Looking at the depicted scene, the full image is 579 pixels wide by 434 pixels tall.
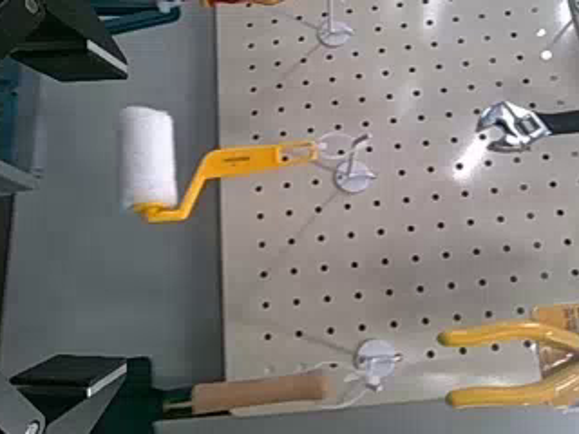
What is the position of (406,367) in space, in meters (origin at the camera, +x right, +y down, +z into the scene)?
(0.104, 0.135, 0.340)

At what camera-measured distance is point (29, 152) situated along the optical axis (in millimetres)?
305

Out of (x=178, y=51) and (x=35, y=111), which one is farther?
(x=178, y=51)

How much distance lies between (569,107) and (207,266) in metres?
0.41

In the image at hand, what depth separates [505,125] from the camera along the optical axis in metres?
0.29

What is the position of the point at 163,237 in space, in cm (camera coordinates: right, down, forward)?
(-13.7, 2.3, 44.0)

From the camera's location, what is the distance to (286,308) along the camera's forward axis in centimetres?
36.6

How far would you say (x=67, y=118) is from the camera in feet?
1.64

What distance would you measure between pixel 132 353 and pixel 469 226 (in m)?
0.36

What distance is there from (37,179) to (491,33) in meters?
0.46

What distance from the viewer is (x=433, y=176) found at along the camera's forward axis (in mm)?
380

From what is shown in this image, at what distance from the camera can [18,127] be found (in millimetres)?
313

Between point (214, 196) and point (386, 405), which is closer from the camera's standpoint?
point (386, 405)

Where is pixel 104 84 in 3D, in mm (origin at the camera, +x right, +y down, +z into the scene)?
(-231, -167, 506)

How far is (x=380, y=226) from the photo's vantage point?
374 millimetres

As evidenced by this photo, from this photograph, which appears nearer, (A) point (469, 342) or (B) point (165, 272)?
(A) point (469, 342)

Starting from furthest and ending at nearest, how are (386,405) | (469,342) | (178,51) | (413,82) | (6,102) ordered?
(178,51), (413,82), (386,405), (6,102), (469,342)

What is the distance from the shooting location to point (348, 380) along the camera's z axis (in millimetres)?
270

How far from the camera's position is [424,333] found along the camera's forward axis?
34.4cm

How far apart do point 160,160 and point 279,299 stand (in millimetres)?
163

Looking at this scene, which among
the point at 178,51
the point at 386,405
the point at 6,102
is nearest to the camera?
the point at 6,102

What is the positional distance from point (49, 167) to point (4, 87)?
17.7 cm

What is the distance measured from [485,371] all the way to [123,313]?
1.186 feet
